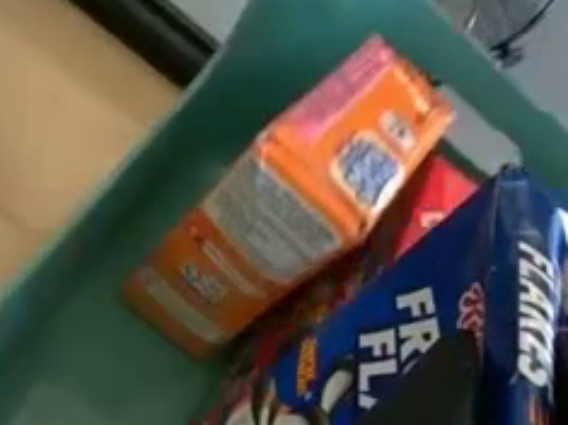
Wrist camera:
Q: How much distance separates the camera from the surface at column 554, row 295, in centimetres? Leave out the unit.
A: 9.8
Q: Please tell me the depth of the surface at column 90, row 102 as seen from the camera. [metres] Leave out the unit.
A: 0.349
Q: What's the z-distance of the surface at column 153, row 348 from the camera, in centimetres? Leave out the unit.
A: 30.8
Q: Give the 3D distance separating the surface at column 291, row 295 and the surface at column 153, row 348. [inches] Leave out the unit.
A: 2.7
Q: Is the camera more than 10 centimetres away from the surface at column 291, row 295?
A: yes
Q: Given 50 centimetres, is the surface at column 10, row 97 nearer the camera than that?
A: yes
